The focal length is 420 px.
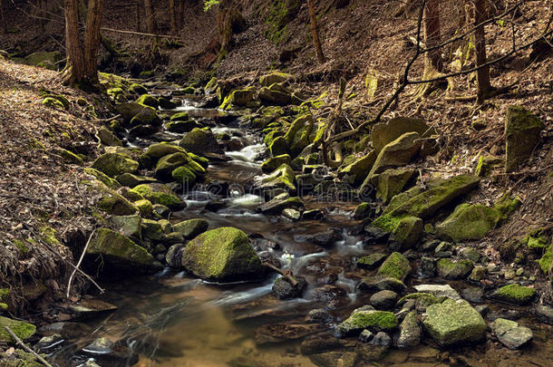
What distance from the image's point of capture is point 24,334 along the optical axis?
175 inches

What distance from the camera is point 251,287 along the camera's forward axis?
6523 millimetres

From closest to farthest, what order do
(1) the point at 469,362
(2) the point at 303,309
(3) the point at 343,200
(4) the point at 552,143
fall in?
(1) the point at 469,362 < (2) the point at 303,309 < (4) the point at 552,143 < (3) the point at 343,200

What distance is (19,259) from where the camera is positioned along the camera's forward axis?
16.8 feet

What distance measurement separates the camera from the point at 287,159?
12523mm

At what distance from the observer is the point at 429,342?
4.80m

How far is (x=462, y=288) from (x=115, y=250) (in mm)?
5097

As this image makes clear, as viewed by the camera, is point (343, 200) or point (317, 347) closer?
point (317, 347)

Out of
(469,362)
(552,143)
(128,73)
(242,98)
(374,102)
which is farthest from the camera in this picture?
(128,73)

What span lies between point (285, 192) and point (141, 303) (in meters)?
5.00

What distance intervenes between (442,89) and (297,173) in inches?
178

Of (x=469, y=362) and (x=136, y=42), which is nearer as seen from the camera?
(x=469, y=362)

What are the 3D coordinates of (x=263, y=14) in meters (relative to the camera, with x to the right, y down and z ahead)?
(-0.88, -11.34, 27.89)

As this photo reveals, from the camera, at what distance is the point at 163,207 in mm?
9031

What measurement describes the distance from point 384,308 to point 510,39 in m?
8.33

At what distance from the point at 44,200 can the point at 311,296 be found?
4.37 metres

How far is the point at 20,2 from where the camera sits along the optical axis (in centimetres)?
4056

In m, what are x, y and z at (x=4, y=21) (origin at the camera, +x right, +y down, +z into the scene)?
(-23.15, -13.79, 35.44)

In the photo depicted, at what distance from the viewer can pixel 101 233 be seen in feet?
20.7

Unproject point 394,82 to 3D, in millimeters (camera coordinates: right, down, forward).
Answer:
(3697, -3173, 13031)

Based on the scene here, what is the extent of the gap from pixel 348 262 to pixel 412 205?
1733mm

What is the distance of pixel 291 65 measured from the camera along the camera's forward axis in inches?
790

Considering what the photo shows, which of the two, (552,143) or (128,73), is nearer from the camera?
(552,143)
